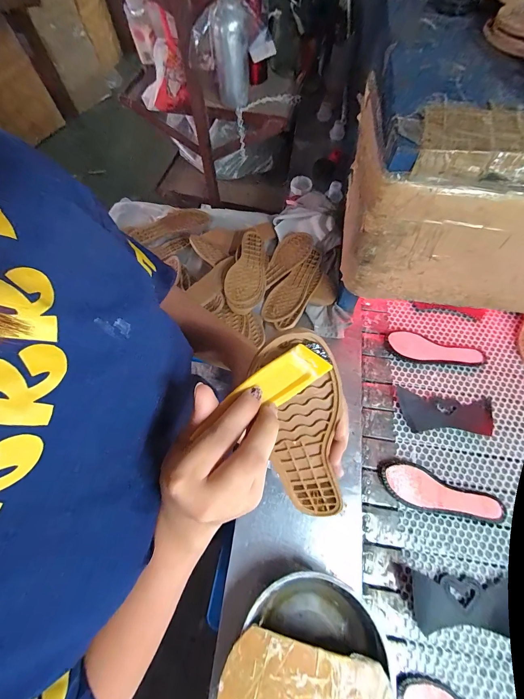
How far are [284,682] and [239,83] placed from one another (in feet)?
4.07

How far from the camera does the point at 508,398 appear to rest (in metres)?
0.67

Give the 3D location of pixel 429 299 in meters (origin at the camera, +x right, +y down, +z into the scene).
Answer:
(0.347, -0.104, 0.608)

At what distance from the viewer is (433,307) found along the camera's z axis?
782 mm

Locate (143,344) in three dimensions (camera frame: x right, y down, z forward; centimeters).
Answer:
(-9.0, -0.4, 22.3)

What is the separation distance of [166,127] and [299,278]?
0.62m

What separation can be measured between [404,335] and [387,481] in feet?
1.13

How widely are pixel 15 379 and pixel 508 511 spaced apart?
2.610 feet

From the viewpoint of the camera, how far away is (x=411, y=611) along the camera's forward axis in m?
0.51

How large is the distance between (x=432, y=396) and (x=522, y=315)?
0.33 metres

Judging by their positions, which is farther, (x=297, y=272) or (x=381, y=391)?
(x=297, y=272)

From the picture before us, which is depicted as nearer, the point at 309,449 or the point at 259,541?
the point at 309,449

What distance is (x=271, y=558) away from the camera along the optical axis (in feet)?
1.74

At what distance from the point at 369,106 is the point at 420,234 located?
252 millimetres

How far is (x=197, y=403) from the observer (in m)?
0.20

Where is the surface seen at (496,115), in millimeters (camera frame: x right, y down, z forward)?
(322, -322, 403)

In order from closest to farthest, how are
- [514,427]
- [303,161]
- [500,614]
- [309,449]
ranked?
[309,449], [500,614], [514,427], [303,161]

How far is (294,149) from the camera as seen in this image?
102.5 centimetres

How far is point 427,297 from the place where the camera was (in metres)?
0.60

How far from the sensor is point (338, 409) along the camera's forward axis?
0.27 m

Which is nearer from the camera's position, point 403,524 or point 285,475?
point 285,475

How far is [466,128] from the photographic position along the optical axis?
40.1 cm

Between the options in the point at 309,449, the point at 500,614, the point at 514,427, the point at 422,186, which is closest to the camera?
the point at 309,449
